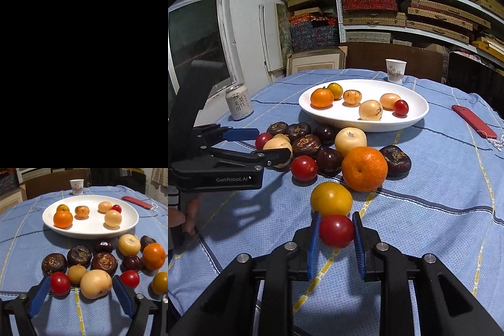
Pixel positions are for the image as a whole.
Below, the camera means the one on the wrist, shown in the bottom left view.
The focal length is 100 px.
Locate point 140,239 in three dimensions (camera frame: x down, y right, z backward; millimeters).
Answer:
(-31, 134, -204)

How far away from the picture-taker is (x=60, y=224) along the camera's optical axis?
0.651 feet

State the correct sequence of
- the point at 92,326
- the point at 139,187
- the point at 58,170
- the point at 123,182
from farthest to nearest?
the point at 139,187, the point at 123,182, the point at 58,170, the point at 92,326

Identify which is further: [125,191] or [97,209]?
[125,191]

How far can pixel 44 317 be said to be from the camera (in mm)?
105

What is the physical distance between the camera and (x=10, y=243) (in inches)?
8.46

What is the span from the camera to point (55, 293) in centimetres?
11.6

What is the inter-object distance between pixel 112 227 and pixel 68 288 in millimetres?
160

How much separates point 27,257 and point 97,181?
1298 mm

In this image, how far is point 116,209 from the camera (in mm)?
243

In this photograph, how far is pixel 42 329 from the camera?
0.09 m

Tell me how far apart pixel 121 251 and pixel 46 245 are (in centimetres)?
15.2

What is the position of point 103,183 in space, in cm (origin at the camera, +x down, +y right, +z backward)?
(-91.7, 27.6, -105.7)

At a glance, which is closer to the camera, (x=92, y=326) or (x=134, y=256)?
(x=92, y=326)

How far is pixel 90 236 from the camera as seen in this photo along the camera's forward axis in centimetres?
16.4

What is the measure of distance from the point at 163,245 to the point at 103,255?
0.18m

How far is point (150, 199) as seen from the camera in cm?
40.0
